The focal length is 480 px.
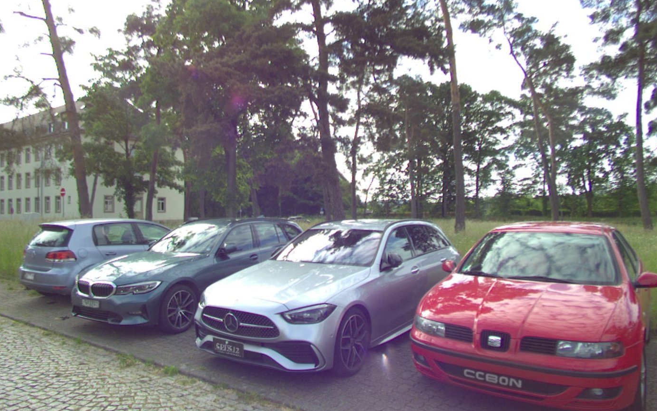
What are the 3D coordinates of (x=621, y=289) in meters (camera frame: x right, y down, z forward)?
(2.29, 0.64, 4.06)

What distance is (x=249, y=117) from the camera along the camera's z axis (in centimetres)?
2812

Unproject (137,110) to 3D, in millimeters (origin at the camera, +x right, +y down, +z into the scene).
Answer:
(-13026, -6274, 31111)

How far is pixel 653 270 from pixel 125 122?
3436 cm

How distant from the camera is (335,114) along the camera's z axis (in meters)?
13.1

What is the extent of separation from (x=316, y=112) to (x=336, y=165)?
2687 millimetres

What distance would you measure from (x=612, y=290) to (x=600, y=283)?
107 mm

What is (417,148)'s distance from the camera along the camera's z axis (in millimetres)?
50287

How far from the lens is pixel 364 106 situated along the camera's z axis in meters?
14.1

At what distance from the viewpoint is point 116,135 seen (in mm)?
31460

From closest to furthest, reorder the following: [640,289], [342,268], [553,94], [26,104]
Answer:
[640,289] < [342,268] < [26,104] < [553,94]

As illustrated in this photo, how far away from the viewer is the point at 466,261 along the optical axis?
5204 mm

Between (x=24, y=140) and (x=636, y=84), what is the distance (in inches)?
1660

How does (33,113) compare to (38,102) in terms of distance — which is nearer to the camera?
(38,102)

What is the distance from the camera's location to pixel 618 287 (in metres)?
4.13

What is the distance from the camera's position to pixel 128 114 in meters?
32.8

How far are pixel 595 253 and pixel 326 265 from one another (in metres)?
2.89

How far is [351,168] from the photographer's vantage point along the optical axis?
1580 centimetres

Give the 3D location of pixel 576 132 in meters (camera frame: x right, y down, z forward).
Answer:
(25.69, -7.37, 53.19)

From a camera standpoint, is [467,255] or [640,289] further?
[467,255]

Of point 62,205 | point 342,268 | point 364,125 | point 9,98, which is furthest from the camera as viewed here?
point 62,205

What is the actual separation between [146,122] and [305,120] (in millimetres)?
22662

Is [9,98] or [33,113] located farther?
[33,113]
